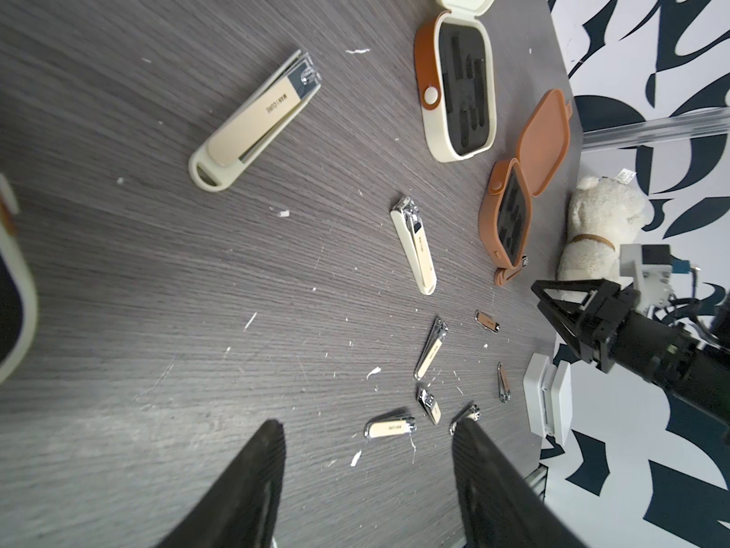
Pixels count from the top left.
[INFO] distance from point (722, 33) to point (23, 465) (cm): 89.9
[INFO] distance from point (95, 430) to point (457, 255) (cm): 29.8
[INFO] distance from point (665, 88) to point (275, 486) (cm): 90.6
